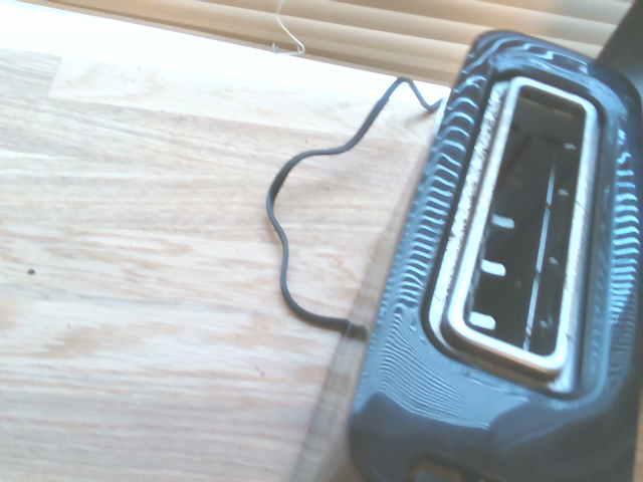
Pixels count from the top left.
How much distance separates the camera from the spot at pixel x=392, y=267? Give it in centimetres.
19.7 cm.
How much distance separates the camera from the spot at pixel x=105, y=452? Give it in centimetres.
29.5 cm.
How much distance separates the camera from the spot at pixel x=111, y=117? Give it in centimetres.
41.3 cm.
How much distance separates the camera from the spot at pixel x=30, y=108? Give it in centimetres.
40.6 cm.
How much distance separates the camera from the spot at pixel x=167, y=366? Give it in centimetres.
32.3 cm.
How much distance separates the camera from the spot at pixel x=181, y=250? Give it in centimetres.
36.4 cm.
